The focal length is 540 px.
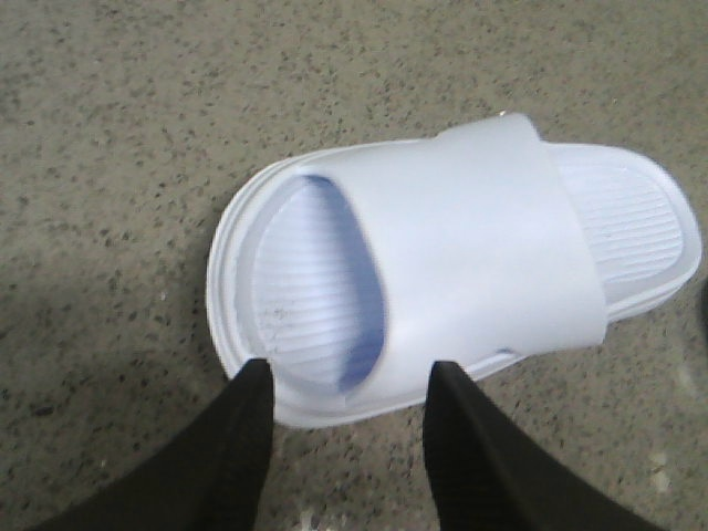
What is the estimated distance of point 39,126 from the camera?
18.6cm

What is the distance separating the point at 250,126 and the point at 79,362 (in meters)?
0.11

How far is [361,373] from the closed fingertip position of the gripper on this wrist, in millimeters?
54

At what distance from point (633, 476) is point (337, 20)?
0.792 feet

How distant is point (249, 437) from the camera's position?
8.7cm

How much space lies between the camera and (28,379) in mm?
159

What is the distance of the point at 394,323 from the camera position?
165 millimetres

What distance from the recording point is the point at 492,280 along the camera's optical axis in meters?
0.17

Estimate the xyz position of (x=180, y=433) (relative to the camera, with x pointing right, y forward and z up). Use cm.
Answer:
(-2.6, 8.1, -2.8)

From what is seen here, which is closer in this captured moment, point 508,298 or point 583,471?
point 508,298

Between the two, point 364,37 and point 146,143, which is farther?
point 364,37

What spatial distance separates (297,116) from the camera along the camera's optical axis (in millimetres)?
229

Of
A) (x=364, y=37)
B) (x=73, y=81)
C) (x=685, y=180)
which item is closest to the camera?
(x=73, y=81)

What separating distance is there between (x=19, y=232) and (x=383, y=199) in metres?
0.11

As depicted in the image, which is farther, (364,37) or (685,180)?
(685,180)

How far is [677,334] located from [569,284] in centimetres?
13.9

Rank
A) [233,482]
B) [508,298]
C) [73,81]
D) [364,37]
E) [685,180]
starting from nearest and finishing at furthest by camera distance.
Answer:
[233,482] → [508,298] → [73,81] → [364,37] → [685,180]

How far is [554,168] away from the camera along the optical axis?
0.19 metres

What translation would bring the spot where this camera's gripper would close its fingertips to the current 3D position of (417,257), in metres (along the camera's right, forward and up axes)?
(0.020, 0.056, 0.029)

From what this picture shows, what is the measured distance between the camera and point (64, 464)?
6.10 inches

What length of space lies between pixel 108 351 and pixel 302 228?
7.2 cm

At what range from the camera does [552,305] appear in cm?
17.8

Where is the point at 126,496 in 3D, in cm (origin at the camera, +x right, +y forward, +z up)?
(-2.7, 6.5, -3.0)

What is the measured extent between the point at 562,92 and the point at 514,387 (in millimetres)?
174

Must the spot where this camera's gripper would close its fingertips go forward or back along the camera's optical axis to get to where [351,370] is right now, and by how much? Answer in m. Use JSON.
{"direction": "forward", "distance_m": 0.055}

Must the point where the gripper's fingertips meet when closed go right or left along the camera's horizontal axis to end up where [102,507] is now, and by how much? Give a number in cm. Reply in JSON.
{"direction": "left", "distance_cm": 2.8}

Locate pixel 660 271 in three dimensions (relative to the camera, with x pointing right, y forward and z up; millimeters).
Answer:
(138, 248, -13)
